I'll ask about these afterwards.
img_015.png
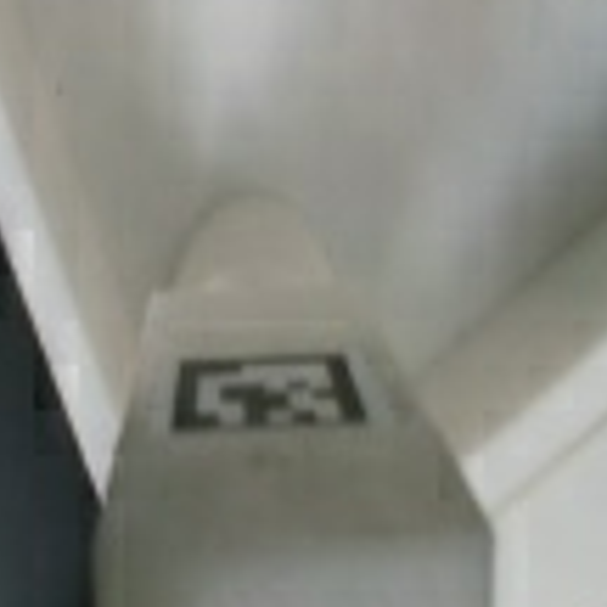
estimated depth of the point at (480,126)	16.5 cm.
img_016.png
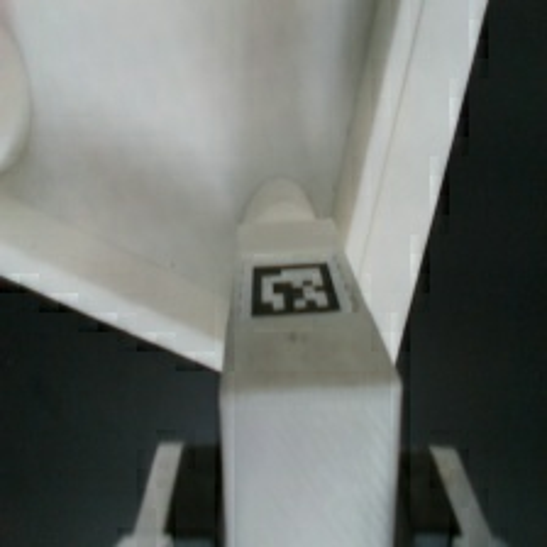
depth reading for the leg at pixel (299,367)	7.3 cm.
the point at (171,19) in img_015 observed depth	15.6 cm.
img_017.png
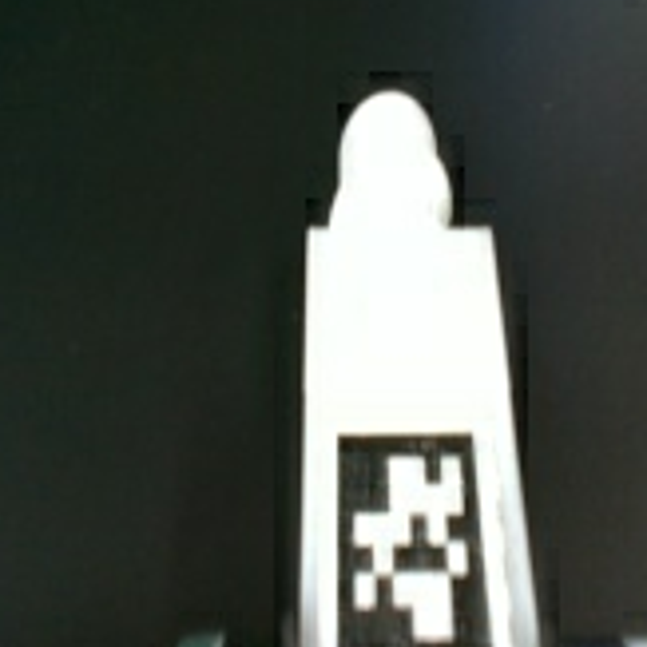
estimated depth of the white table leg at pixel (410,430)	9.0 cm.
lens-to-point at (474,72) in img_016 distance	16.0 cm.
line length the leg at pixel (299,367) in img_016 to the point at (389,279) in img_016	7.9 cm.
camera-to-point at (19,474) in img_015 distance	17.2 cm.
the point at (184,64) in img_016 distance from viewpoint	14.8 cm.
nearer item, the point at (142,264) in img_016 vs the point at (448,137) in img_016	The point at (448,137) in img_016.
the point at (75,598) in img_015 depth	17.8 cm.
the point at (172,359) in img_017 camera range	13.2 cm.
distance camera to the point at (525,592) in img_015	15.3 cm.
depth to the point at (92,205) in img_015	16.1 cm.
